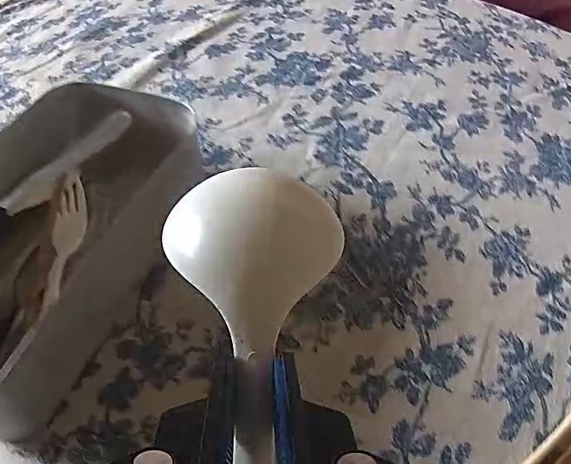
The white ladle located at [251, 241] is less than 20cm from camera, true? Yes.
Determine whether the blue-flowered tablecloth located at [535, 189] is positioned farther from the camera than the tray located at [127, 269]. Yes.
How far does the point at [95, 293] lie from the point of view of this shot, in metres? 0.219
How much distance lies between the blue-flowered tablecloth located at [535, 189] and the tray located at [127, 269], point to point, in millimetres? 277
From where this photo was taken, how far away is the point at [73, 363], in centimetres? 21.7
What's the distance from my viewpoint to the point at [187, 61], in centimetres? 41.5
